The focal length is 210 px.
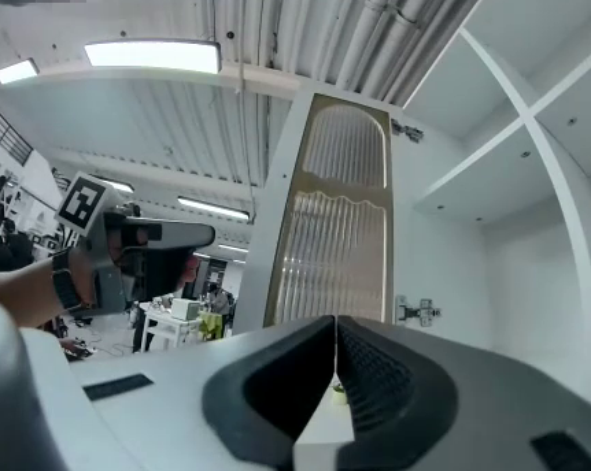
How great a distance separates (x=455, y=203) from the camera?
331 mm

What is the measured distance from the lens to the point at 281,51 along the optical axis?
1.17 m

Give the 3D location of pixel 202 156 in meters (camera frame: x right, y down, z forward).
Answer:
(-1.254, -1.003, 2.586)

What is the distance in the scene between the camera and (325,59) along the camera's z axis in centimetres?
114.7

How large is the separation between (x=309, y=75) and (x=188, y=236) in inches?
64.14

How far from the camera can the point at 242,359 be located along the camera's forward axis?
0.231 feet

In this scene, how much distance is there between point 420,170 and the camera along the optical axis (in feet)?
1.36

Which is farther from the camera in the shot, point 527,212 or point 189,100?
point 189,100

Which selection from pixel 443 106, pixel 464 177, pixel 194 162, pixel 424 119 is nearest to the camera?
pixel 464 177

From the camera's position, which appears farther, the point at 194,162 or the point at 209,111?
the point at 194,162

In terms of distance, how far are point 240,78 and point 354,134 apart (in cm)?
125.3

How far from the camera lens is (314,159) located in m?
0.41

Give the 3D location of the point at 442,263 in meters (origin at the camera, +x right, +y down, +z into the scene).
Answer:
(0.294, 0.063, 0.353)

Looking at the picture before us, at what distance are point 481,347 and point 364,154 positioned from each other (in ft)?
1.67

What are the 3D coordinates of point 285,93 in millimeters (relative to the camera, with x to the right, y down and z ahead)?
(-106, -1008, 1308)

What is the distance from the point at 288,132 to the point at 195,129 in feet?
7.31

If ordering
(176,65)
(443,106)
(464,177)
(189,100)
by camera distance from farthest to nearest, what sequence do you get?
(189,100) → (176,65) → (443,106) → (464,177)

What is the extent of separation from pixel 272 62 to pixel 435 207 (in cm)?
161.2

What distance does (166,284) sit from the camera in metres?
0.26

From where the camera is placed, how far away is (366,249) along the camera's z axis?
359 mm

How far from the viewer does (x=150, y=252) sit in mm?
234

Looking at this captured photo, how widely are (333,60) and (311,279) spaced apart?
5.058 feet

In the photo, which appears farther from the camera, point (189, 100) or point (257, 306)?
point (189, 100)
